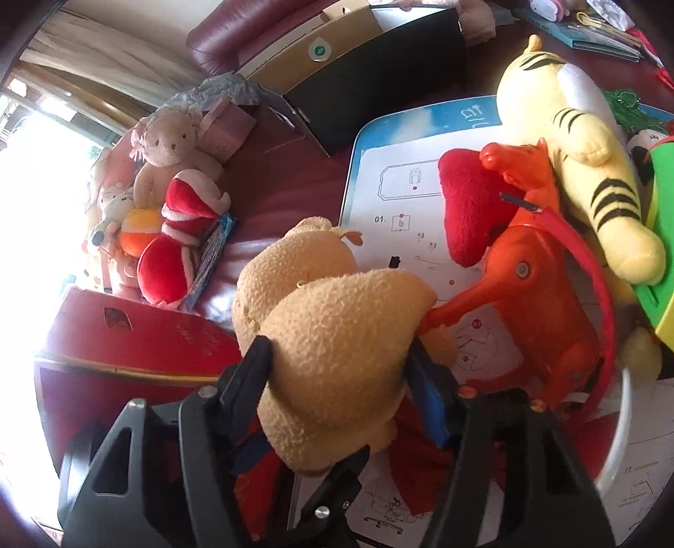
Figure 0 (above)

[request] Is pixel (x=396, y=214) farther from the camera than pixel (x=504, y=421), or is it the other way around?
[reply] pixel (x=396, y=214)
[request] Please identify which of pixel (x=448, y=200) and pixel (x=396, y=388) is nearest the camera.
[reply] pixel (x=396, y=388)
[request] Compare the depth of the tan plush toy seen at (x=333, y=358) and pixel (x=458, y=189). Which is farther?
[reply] pixel (x=458, y=189)
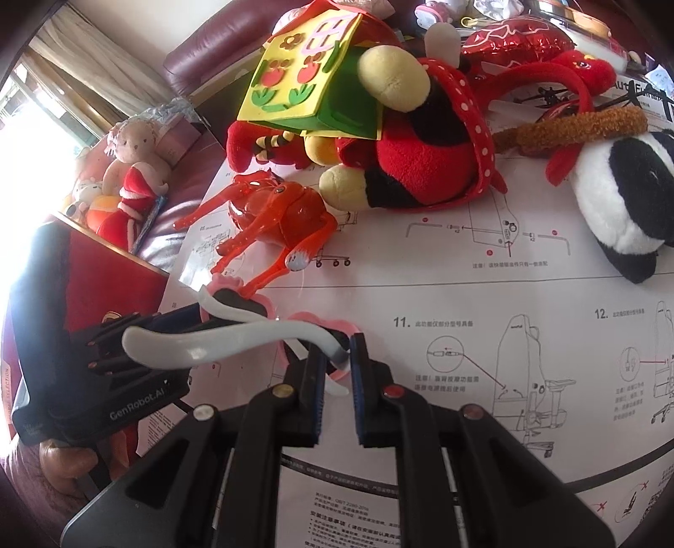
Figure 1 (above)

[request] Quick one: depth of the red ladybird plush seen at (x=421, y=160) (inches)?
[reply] 5.3
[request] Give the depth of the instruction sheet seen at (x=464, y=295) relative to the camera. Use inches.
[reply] 5.5
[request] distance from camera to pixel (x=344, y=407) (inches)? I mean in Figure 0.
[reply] 3.7
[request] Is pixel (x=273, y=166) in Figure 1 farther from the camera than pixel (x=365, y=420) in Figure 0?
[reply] Yes
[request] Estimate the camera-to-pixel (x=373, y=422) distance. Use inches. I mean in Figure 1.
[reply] 2.7
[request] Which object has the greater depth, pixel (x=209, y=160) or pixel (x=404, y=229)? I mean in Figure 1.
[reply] pixel (x=209, y=160)
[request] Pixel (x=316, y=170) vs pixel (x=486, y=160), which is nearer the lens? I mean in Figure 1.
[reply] pixel (x=486, y=160)
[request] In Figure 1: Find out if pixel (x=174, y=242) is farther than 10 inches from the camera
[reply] Yes
